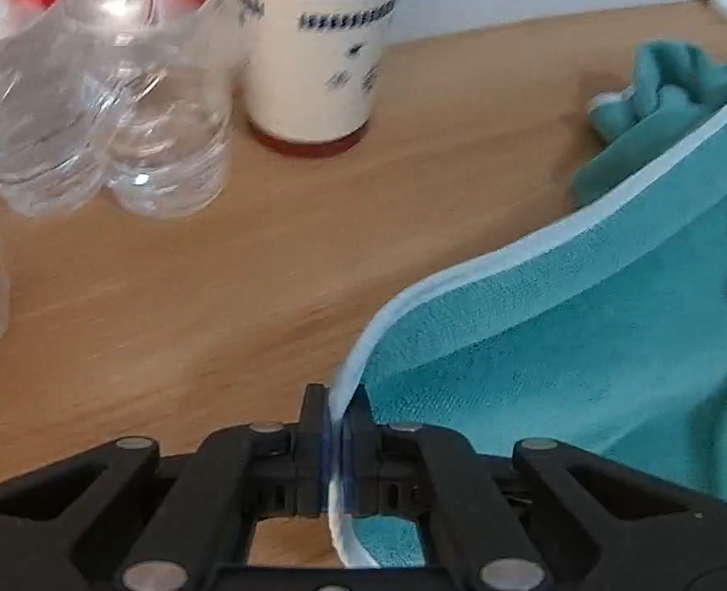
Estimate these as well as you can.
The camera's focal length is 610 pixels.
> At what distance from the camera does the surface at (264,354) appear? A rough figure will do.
The range from the camera to the surface at (264,354) is 23 cm.
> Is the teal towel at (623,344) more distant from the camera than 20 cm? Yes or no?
yes
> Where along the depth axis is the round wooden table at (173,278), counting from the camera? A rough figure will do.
The distance from the camera to the round wooden table at (173,278) is 25 cm.
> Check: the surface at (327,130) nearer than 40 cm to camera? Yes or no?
yes
